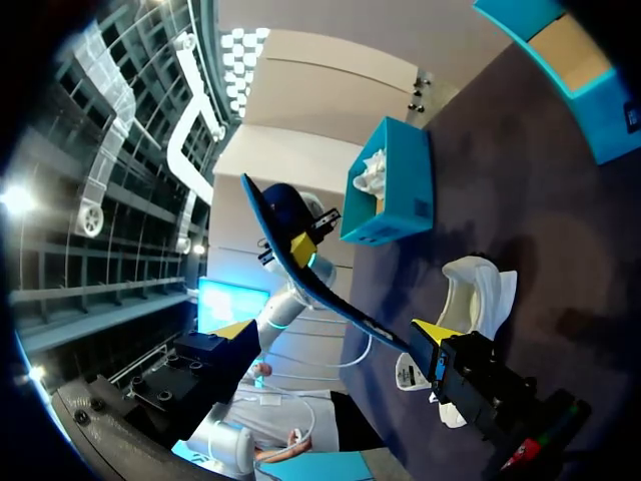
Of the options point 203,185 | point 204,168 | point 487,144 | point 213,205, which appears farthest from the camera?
point 204,168

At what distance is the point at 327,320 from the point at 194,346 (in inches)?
83.46

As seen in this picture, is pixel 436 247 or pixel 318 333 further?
pixel 318 333

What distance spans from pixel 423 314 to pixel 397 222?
0.226 m

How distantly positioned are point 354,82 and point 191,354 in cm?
248.4

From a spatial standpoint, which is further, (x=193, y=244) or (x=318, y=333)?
(x=193, y=244)

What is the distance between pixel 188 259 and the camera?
5.195 meters

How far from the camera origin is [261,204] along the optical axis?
18.0 centimetres

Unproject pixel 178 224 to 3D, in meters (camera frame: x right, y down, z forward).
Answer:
(-4.101, -0.571, 4.445)

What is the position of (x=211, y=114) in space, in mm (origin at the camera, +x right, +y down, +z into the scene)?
(-3000, -3227, 3772)

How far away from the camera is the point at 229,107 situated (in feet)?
13.875

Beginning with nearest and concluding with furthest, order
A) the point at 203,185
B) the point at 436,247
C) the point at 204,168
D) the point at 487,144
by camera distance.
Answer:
the point at 487,144 → the point at 436,247 → the point at 203,185 → the point at 204,168

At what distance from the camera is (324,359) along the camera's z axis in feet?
6.852

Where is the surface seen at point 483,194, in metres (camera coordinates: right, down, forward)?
(0.282, -0.098, 0.320)

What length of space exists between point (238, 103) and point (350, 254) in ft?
16.685

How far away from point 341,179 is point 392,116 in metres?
1.067

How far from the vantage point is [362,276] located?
0.889 m

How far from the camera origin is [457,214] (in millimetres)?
392

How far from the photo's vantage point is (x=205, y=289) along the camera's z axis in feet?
5.059

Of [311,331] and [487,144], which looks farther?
[311,331]

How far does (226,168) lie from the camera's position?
1.580 meters

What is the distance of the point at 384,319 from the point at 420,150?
0.516m

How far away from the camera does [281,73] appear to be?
160.9cm
